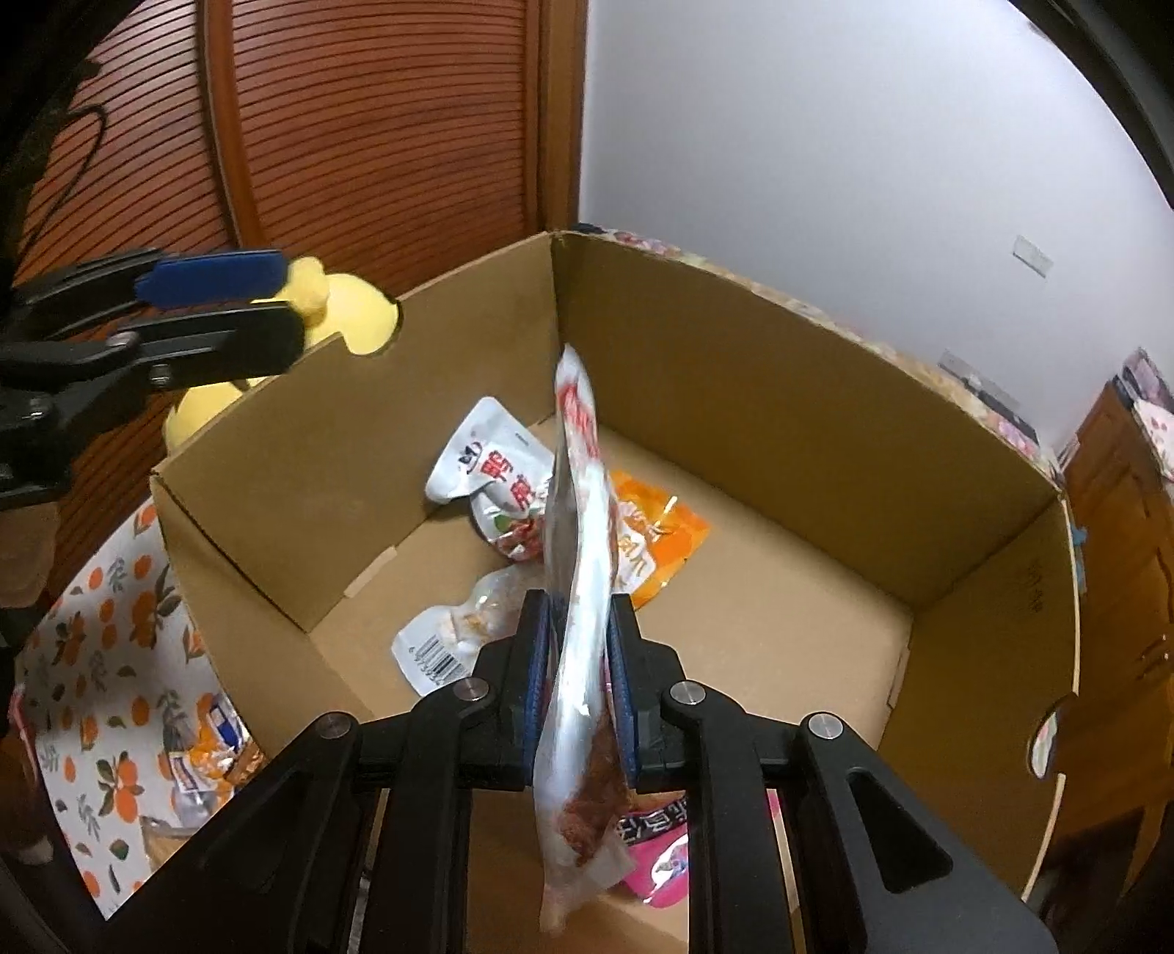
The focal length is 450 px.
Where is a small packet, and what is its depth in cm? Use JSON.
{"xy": [491, 461], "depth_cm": 24.1}
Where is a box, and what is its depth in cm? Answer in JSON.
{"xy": [882, 571], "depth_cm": 21.5}
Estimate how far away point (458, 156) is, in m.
0.737
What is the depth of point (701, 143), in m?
1.390
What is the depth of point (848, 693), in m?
0.186
